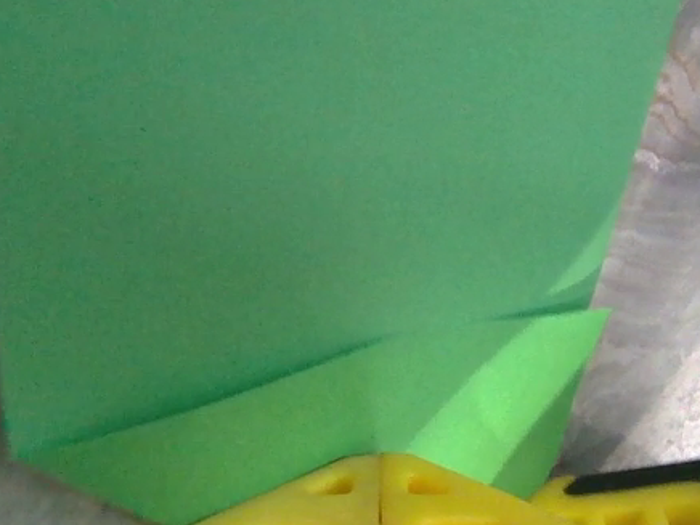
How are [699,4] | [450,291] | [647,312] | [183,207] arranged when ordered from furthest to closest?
[647,312], [699,4], [450,291], [183,207]

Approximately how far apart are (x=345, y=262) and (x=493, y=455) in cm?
5.6

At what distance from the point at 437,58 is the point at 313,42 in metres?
0.018

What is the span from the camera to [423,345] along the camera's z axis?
0.299 ft

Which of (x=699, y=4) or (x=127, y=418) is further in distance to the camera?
(x=699, y=4)

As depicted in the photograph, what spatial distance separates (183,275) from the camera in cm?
6.5

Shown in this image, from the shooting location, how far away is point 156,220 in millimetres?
61

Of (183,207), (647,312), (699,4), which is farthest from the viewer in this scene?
(647,312)

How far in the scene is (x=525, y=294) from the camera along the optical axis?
10.5 cm

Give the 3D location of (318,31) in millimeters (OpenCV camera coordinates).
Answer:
(-3, -24, 65)

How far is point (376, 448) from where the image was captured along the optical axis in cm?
9.1

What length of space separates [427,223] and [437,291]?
0.035 ft

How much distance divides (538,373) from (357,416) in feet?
0.143

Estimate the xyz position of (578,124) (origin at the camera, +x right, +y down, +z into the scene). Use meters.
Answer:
(0.037, -0.022, 0.100)

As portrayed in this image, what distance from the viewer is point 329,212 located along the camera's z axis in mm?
74

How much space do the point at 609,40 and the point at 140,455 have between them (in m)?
0.089

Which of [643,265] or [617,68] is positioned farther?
[643,265]

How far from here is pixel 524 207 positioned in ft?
0.321

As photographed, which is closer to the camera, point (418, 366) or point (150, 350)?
point (150, 350)

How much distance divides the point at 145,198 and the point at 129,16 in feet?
0.053

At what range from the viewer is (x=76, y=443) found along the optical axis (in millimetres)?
63

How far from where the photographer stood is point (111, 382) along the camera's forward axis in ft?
0.207

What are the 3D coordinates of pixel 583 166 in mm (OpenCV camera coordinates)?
(39, -16, 105)
